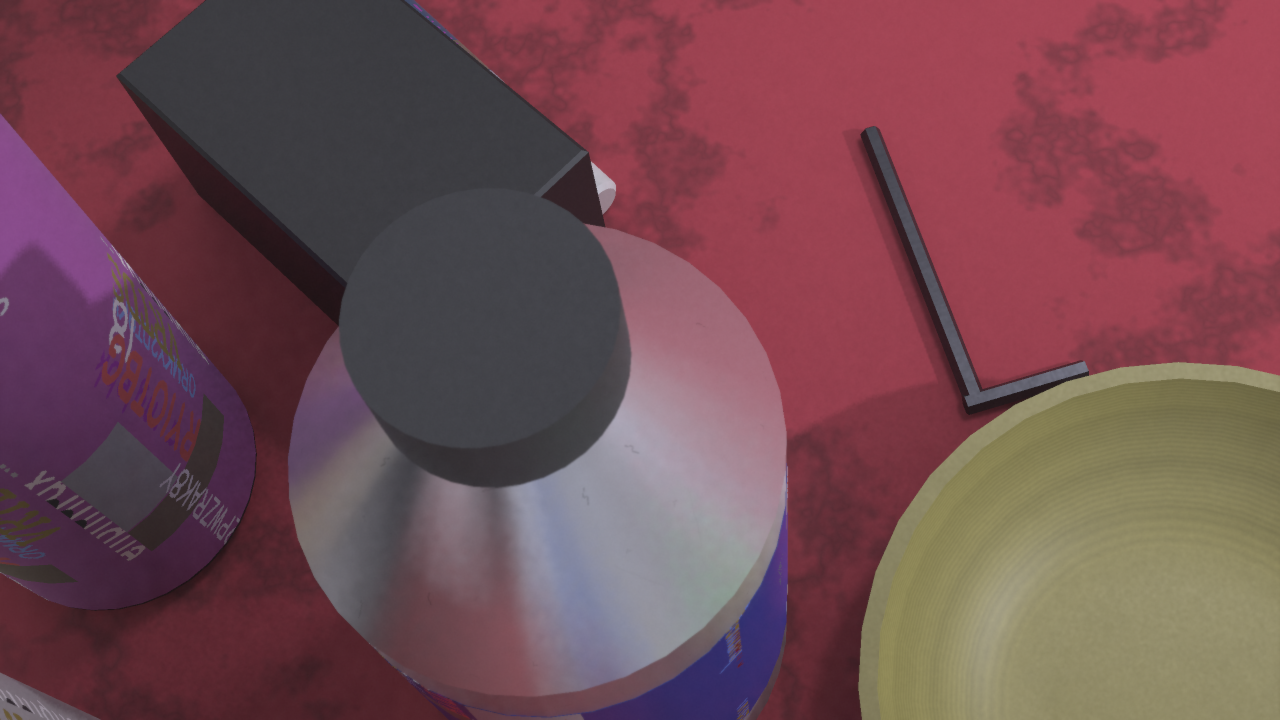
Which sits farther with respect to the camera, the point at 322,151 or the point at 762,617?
the point at 322,151

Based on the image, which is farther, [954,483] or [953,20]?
[953,20]

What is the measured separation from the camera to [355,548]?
198mm

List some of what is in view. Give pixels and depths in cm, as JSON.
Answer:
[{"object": "block", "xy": [340, 127], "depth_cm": 28.7}]

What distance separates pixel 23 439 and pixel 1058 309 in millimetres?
187

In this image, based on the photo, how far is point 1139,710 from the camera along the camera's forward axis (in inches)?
11.02

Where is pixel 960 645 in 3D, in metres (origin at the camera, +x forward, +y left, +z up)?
(0.282, -0.055, -0.049)

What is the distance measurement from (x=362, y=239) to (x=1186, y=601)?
0.511 ft

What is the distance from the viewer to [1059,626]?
0.286 m

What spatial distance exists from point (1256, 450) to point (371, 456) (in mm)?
167

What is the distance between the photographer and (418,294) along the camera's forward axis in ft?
0.572

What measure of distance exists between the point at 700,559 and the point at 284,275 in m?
0.159

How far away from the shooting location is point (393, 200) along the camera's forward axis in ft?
0.921

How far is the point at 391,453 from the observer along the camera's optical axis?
187mm

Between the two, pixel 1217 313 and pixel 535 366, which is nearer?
pixel 535 366

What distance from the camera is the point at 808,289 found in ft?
1.048

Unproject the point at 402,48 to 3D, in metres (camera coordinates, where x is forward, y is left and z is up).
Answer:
(0.292, 0.042, 0.055)

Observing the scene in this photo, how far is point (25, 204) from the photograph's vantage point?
0.710 feet
